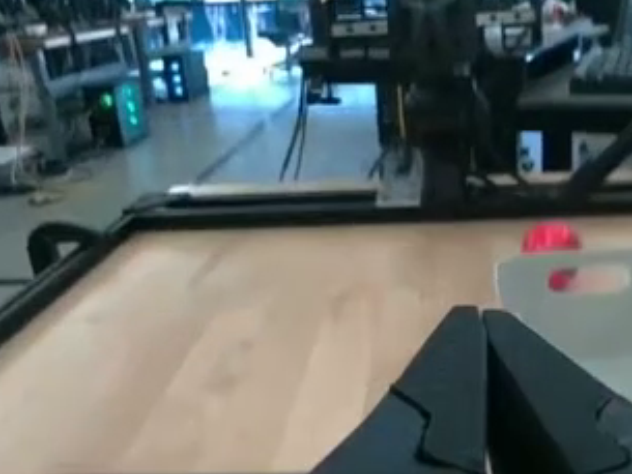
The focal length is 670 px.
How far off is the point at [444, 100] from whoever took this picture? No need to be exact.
About 69 cm.
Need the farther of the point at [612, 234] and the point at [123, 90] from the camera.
The point at [123, 90].
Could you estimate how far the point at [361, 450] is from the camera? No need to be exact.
About 6 cm.
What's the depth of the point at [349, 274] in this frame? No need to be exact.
About 63 cm.
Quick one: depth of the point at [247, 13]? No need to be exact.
About 460 cm.
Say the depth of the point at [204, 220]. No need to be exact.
About 80 cm.
